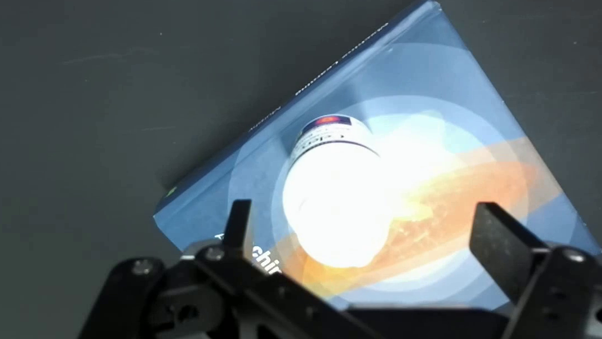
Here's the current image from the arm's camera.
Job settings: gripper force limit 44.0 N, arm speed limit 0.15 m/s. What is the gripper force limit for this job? The gripper force limit for this job is 44.0 N.
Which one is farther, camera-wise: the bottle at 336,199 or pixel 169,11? pixel 169,11
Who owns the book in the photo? The photo can't show who owns the book.
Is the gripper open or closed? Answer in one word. Open
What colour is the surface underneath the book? The surface underneath the book is dark grey.
